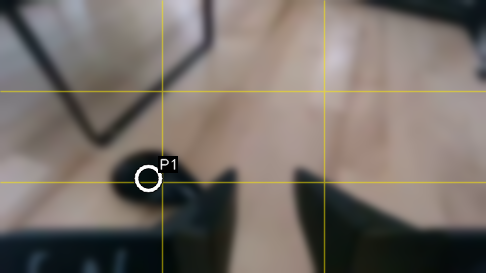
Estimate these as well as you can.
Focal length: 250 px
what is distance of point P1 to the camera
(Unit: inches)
Approx. 7.9 in
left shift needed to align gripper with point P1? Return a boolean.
True
